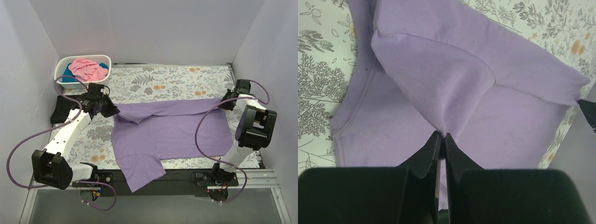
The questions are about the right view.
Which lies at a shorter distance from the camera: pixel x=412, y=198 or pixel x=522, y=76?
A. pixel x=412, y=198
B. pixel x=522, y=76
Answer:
A
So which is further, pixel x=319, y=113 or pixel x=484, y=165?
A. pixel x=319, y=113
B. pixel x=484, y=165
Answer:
B
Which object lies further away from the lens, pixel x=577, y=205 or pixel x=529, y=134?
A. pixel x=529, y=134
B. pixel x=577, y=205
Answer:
A
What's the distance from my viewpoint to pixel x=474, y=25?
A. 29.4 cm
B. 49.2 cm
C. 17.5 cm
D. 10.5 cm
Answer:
A
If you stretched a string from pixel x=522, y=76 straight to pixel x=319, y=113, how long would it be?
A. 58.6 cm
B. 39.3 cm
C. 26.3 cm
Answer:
B
